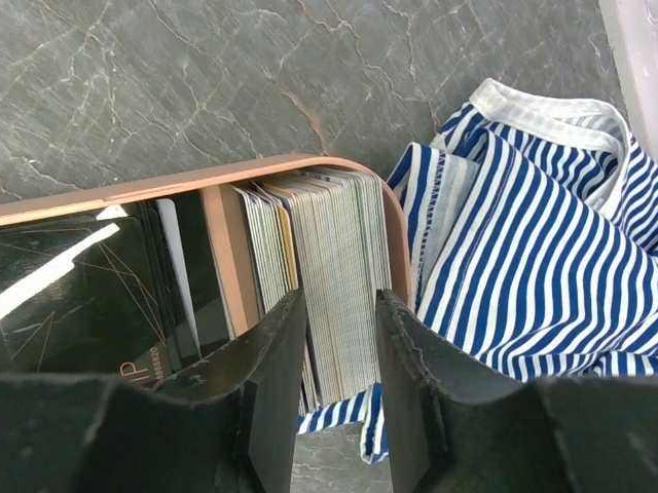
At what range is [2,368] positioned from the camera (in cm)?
17.1

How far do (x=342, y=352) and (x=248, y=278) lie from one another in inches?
2.42

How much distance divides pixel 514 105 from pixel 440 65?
0.045m

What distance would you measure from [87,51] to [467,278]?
18.9 cm

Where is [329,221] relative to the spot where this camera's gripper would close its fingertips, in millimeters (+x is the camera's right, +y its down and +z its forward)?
(-3, -26, 6)

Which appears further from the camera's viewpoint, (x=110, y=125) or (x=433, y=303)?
(x=433, y=303)

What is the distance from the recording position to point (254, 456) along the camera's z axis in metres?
0.061

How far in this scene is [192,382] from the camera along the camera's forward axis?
0.074m

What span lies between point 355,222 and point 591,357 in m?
0.203

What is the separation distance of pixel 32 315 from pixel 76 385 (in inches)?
6.50

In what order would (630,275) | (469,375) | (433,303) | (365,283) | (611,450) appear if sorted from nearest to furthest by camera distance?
(611,450) < (469,375) < (365,283) < (433,303) < (630,275)

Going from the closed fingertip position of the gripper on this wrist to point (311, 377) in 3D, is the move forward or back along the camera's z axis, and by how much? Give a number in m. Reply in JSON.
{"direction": "forward", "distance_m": 0.019}

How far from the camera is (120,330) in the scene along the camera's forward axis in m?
0.183

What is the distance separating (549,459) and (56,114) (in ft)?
0.638

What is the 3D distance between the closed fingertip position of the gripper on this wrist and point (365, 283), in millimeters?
20

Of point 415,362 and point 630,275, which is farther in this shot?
point 630,275

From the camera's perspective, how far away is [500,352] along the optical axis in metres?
0.240

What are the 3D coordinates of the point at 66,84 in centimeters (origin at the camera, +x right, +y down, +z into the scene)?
(-9.8, -6.1, 16.9)

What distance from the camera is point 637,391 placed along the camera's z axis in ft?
0.105

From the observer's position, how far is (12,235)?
0.528 feet

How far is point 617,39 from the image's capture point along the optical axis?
256mm

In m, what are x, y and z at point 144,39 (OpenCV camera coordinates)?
(-0.071, -0.080, 0.174)

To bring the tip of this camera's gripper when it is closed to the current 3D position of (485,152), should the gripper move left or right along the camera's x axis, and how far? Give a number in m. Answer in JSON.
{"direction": "right", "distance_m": 0.068}

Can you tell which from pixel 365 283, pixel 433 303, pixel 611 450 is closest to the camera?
pixel 611 450

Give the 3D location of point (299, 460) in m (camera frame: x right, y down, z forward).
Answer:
(-0.016, 0.121, 0.250)

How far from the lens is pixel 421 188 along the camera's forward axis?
201 millimetres

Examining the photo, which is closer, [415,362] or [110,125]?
[415,362]
